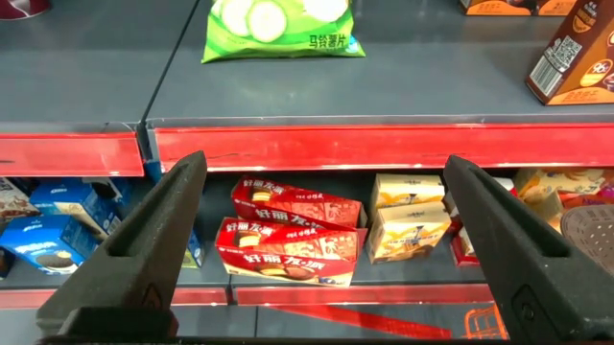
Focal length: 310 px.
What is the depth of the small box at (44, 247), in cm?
56.1
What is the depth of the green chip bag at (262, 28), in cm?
31.4
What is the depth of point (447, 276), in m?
0.597
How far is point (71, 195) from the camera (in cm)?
55.7
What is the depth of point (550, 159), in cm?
31.8
